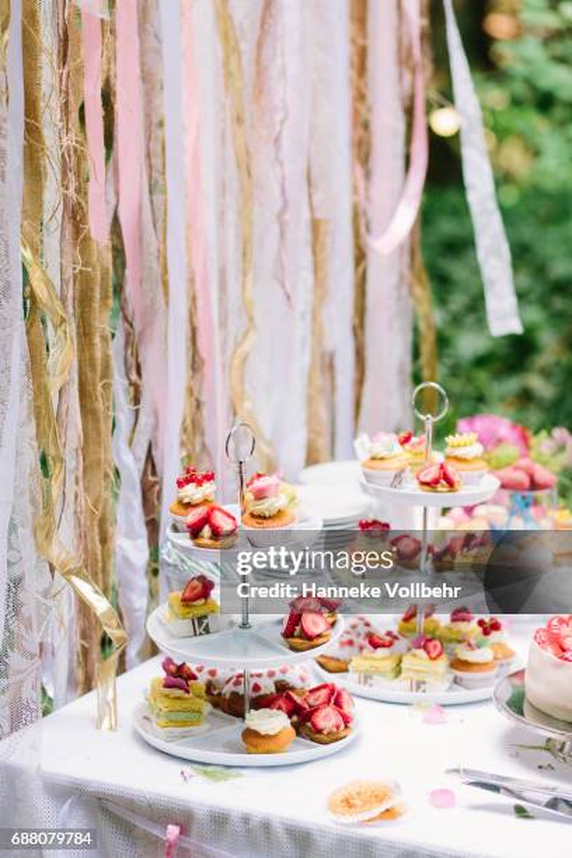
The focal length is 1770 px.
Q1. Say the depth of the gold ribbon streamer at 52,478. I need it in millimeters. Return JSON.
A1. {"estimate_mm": 1948}

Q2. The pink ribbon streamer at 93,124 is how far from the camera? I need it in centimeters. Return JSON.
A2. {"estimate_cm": 205.9}

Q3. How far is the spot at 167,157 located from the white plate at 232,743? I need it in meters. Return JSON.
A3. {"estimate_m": 0.739}

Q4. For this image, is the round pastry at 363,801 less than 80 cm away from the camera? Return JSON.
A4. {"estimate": false}

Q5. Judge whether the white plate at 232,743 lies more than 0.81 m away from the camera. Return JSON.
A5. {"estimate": true}

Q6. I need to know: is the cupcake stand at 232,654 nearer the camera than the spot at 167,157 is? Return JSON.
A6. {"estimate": true}

